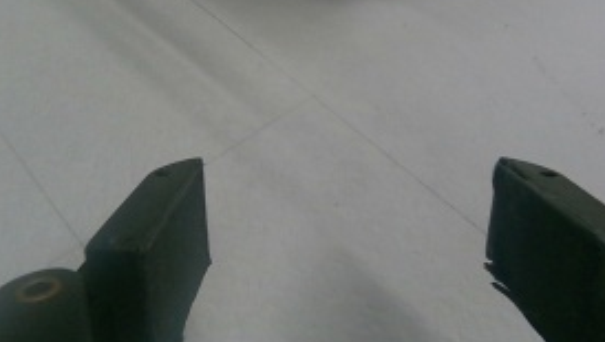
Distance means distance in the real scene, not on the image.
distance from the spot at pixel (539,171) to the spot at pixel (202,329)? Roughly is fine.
9 cm
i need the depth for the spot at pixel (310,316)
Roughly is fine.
13 cm
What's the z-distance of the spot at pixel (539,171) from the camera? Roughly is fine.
9 cm
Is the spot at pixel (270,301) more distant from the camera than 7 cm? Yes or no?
Yes
